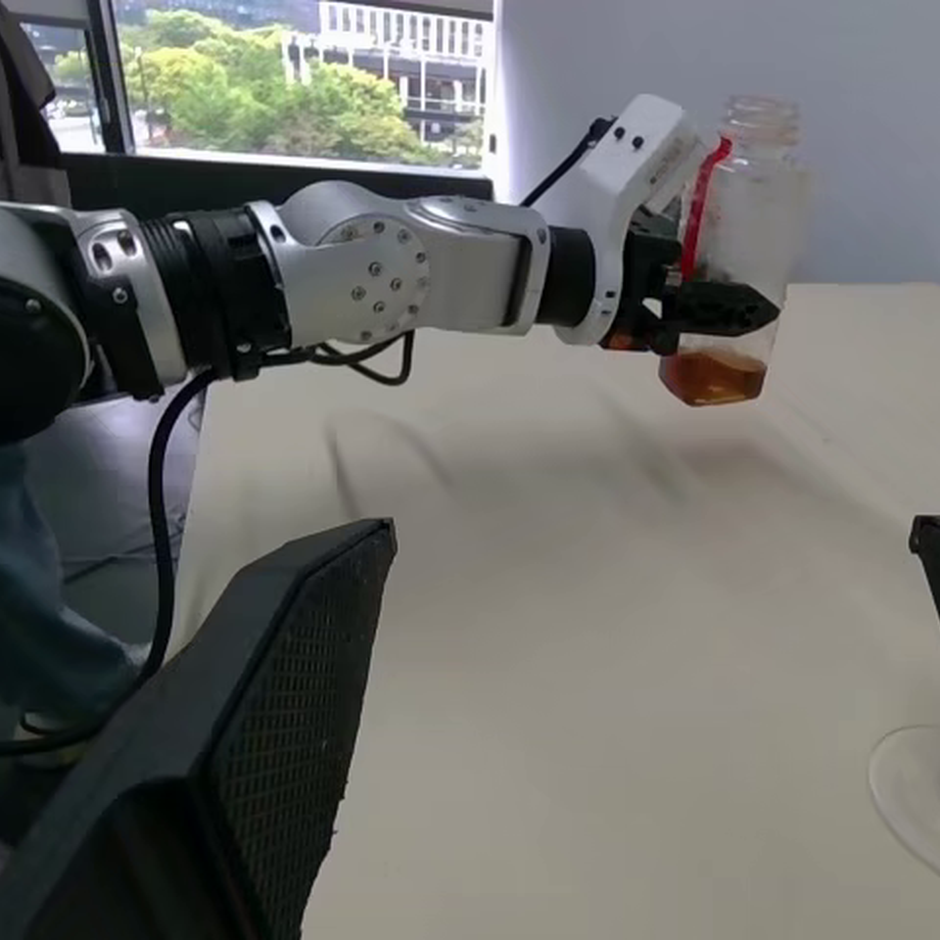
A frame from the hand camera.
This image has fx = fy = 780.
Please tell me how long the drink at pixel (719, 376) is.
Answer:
5.6 centimetres
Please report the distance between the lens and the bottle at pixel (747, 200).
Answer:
36.6 centimetres
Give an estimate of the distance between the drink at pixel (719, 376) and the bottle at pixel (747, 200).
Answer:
9.0 centimetres
